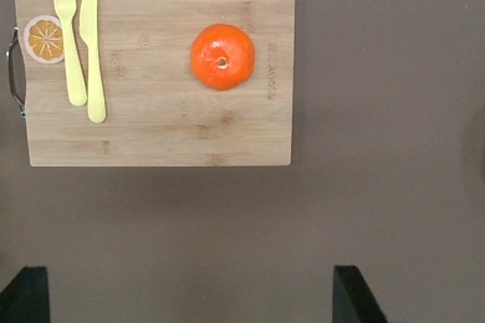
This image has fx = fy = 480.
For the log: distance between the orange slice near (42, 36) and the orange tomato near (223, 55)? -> 8.7 in.
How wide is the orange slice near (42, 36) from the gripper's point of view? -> 1.8 in.
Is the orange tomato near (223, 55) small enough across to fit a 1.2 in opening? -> No.
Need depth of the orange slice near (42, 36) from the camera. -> 22.5 in.
